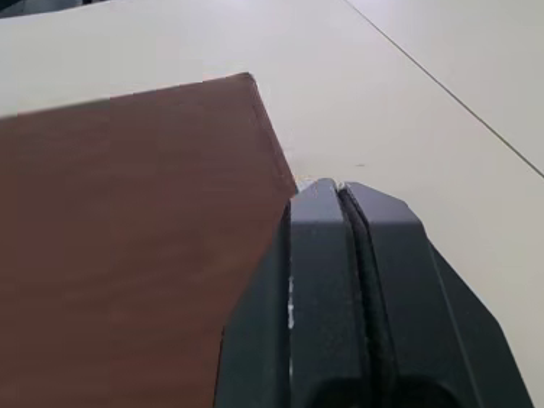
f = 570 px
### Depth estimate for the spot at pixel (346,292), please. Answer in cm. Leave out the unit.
7

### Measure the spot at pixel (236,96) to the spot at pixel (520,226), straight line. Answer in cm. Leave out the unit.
16

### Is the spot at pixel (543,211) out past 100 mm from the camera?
Yep

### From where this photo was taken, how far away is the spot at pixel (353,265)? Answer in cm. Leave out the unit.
7

